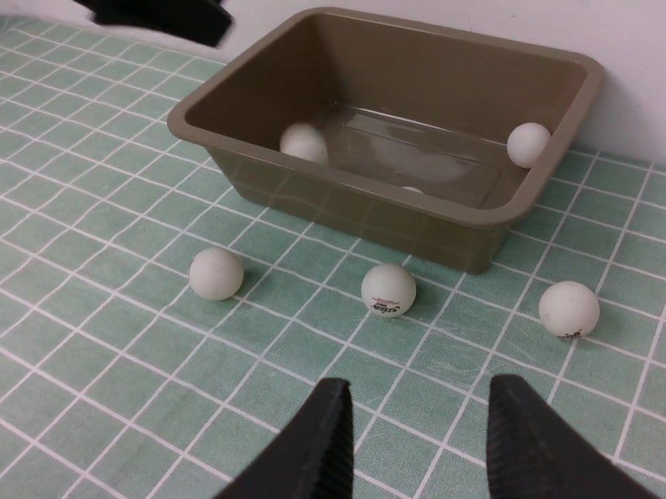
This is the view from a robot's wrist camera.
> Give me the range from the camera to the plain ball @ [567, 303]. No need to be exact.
17 in
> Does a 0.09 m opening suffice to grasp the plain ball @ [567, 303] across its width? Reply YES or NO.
YES
